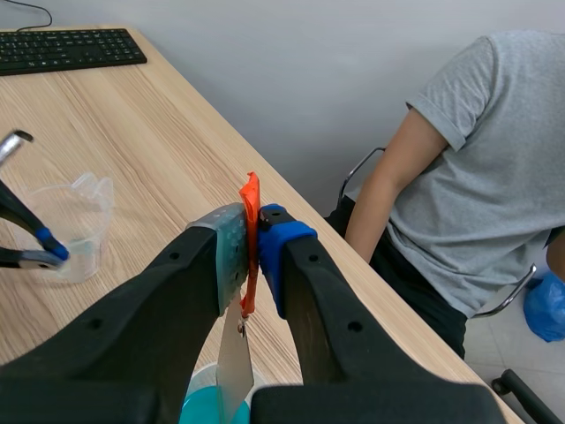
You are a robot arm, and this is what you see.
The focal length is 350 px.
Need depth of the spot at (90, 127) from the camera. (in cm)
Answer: 57 cm.
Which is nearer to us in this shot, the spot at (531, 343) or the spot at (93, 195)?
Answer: The spot at (93, 195).
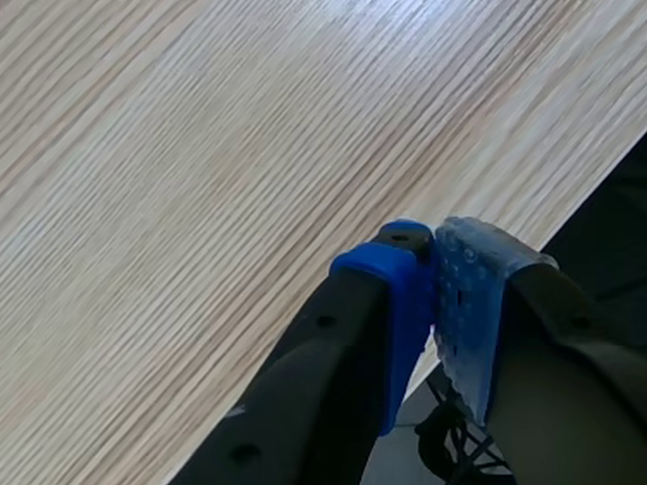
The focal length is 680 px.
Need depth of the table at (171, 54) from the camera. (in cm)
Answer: 20 cm.
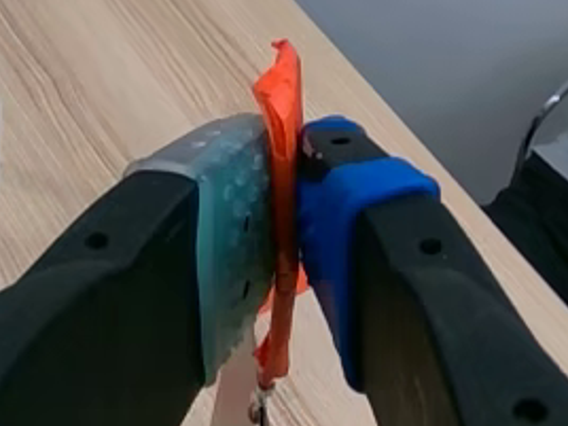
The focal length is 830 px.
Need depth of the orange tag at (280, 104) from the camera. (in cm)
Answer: 12 cm.
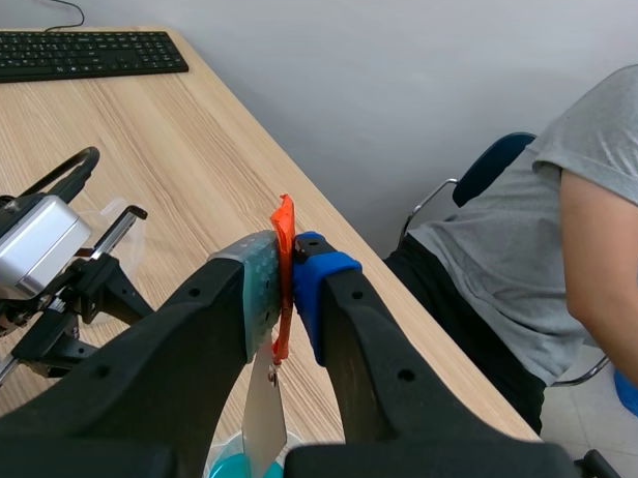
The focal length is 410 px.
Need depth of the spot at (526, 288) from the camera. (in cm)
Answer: 71 cm.
